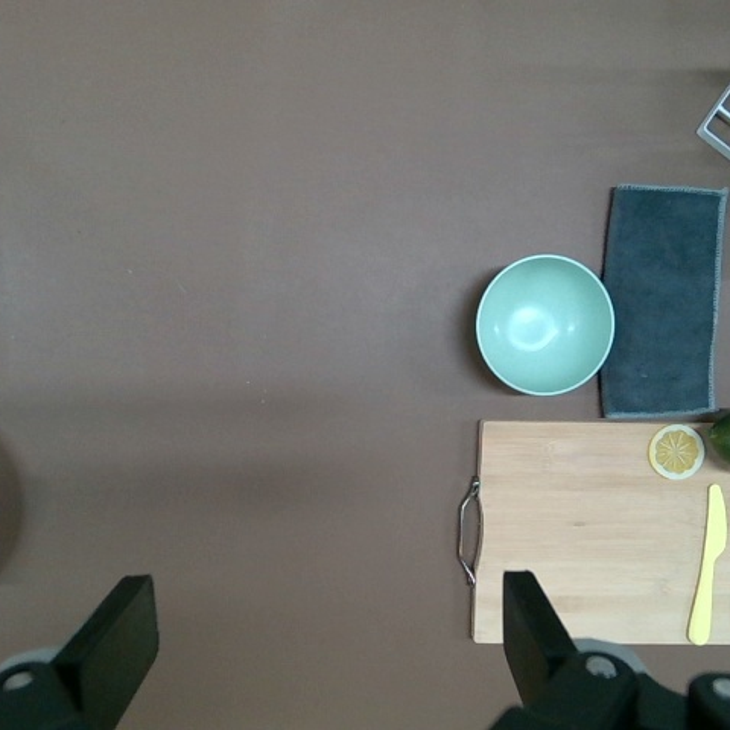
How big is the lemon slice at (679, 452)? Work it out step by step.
Real span ≈ 5.8 cm
Endpoints: (648, 452), (703, 452)
Span in the image = 703 - 648 = 55 px
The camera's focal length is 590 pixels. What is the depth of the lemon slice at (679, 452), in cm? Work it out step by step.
Distance = focal length × real span / span in the image = 590 × 5.8 / 55 = 62.2 cm
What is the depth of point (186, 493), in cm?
60.6
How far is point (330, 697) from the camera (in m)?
0.624
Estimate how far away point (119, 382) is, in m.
0.597
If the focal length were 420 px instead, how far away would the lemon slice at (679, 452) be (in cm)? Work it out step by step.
Distance = focal length × real span / span in the image = 420 × 5.8 / 55 = 44.3 cm
